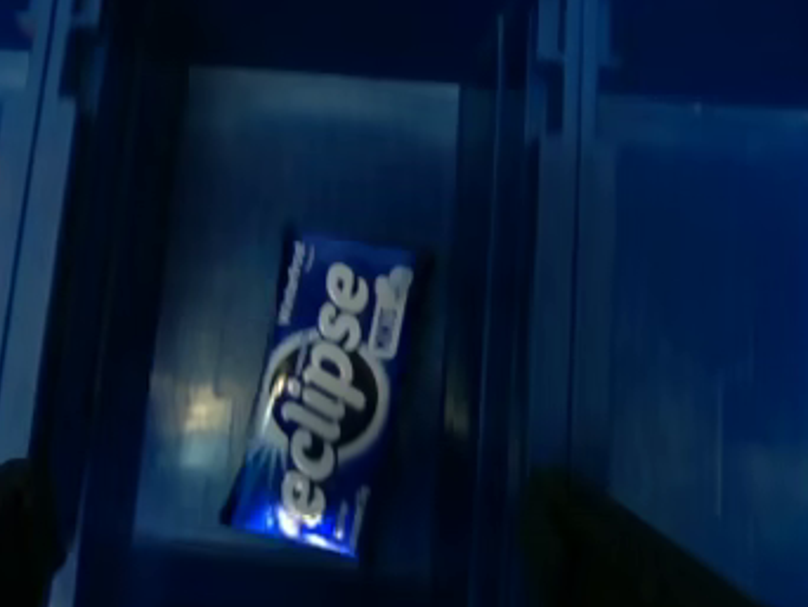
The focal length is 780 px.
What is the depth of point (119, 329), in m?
0.183
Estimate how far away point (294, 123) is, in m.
0.220
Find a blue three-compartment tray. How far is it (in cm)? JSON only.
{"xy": [693, 126], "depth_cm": 21.8}
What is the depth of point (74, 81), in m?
0.148
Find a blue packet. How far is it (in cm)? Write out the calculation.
Position in the image: (298, 497)
Edges: (290, 540), (360, 243)
Size in pixels = sqrt((360 - 290)**2 + (540 - 243)**2) = 305 px
True size ~ 7.2 cm
Depth = focal length * true size / size in pixels = 780 * 7.2 / 305 = 18.4 cm
